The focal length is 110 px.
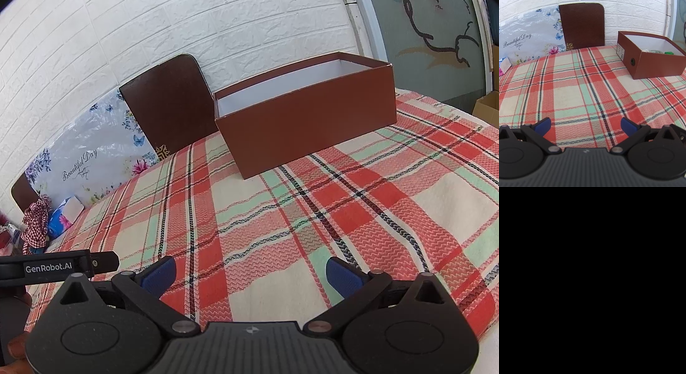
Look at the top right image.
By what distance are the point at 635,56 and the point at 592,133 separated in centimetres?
25.0

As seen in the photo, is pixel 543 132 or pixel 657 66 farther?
pixel 657 66

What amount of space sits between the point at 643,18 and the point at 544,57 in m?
0.619

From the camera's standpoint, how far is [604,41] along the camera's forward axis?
1.724 ft

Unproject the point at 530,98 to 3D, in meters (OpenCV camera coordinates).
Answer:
(-0.187, 0.016, 0.285)

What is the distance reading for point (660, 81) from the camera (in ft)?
1.102

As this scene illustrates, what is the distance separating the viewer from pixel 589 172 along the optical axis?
0.139ft

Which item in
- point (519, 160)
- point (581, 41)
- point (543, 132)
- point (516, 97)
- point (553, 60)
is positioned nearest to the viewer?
point (519, 160)

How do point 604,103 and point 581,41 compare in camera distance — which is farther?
point 581,41

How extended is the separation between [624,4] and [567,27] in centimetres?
34.2

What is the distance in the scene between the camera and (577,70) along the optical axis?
0.378 meters

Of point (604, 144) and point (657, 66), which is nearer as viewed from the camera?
point (604, 144)

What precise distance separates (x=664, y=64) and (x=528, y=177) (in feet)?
1.357

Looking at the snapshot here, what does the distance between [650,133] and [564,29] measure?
0.524 meters

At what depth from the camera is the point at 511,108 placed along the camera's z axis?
257 millimetres

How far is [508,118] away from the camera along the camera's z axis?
0.758ft

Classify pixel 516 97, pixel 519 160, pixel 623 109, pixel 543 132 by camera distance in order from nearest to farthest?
pixel 519 160 → pixel 543 132 → pixel 623 109 → pixel 516 97

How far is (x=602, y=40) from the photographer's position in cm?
51.9

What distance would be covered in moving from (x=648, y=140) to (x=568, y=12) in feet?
1.754

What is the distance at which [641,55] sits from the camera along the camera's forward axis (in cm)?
26.7

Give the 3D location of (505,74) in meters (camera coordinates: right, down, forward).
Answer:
(-0.422, -0.092, 0.391)

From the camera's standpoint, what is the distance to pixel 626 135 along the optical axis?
20.7 cm

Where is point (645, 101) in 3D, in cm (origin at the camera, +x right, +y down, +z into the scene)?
(14.6, 2.1, 27.1)
